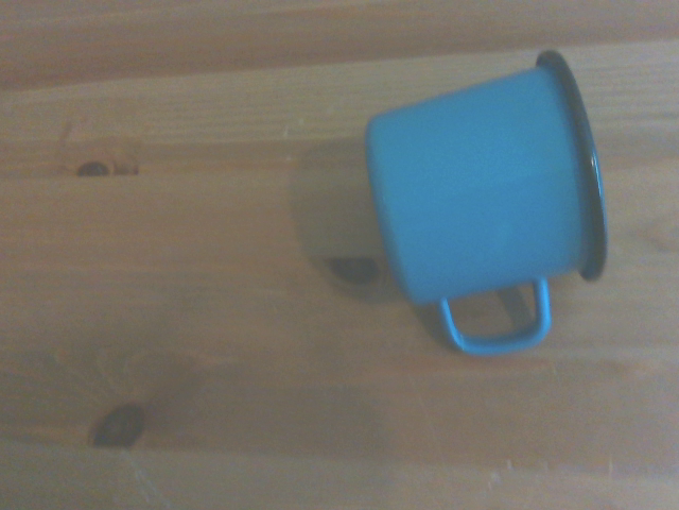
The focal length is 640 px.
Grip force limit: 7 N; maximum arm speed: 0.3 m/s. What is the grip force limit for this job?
7 N
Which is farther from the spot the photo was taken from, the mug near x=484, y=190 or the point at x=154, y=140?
The point at x=154, y=140
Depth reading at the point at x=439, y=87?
Approx. 33.4cm
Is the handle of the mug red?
No, the handle is blue.
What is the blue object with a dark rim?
It is a mug lying on its side.
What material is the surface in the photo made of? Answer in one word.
Wood
